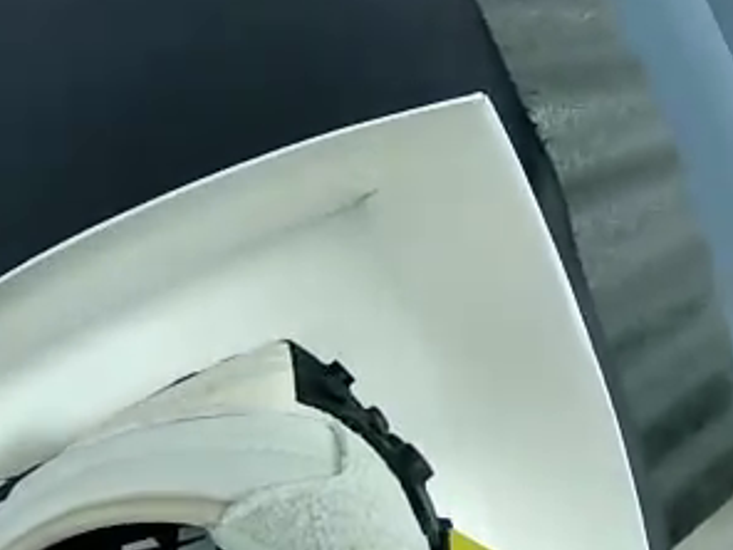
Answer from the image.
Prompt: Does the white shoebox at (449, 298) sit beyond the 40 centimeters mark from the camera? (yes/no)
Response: No

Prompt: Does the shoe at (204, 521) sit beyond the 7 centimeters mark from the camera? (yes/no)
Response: Yes

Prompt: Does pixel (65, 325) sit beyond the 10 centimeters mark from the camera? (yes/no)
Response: Yes

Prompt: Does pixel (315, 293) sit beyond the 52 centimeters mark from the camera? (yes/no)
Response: No

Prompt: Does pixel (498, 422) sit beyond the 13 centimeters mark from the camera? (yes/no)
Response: Yes

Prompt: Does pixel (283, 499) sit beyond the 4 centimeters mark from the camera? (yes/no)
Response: Yes

